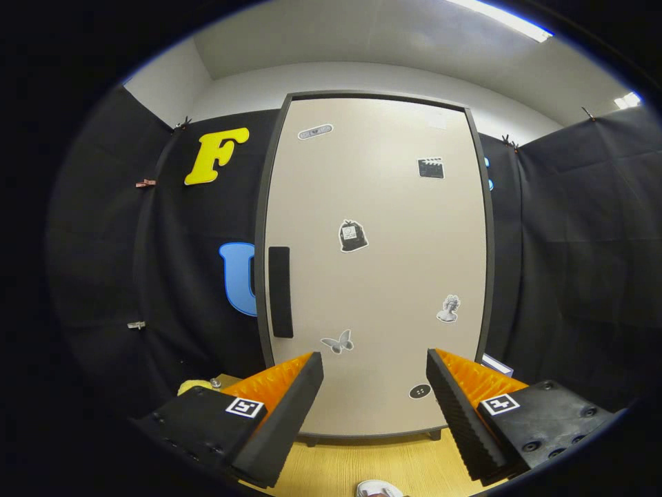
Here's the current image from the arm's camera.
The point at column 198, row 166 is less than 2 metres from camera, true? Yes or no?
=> Yes.
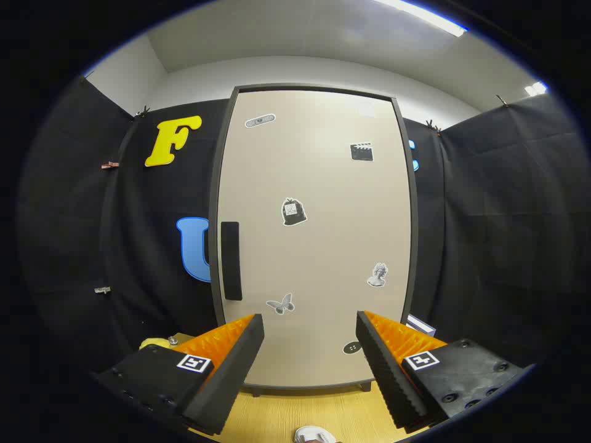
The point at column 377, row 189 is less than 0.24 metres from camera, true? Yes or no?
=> No.
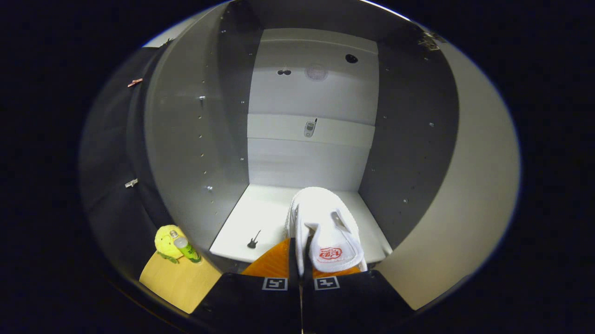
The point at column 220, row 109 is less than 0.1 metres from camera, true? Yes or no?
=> No.
